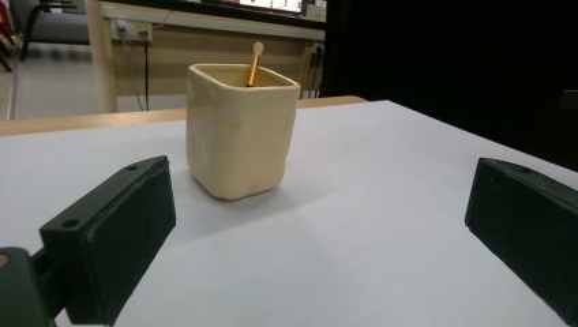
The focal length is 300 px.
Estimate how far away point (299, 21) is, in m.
1.443
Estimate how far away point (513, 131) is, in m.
1.066
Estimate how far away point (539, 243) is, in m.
0.070
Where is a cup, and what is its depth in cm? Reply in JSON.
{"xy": [239, 116], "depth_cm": 23.4}
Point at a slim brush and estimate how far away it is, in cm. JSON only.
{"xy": [254, 71], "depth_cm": 29.9}
